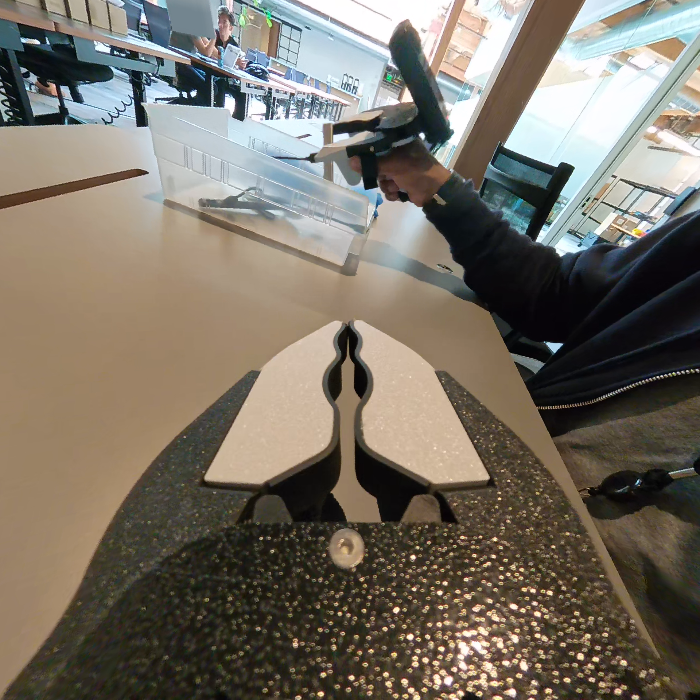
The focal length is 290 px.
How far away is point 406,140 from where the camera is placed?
395 millimetres

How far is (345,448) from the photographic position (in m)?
0.213

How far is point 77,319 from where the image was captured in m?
0.219

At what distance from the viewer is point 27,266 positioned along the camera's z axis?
0.786 feet

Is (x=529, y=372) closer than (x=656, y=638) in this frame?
No

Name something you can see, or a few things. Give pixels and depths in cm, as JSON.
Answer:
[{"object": "black chair", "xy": [526, 189], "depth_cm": 89.0}, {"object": "beige table", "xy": [132, 341], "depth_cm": 22.1}, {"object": "bin", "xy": [265, 182], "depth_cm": 37.0}]

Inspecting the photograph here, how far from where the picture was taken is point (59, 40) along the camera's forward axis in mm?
1530

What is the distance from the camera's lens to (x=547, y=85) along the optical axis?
353.3 cm

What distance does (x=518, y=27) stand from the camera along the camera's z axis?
3.973 ft

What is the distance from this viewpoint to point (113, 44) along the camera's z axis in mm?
1653

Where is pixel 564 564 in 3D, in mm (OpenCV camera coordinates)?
(37, 37, 50)

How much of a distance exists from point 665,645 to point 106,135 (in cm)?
89.5

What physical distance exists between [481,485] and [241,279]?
0.321 m

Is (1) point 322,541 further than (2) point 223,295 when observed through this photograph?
No

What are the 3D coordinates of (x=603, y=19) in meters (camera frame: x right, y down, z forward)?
(2.876, -3.748, 3.327)

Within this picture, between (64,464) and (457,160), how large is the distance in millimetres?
1788

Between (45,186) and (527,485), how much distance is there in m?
0.514

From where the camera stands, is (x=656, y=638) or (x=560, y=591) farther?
(x=656, y=638)
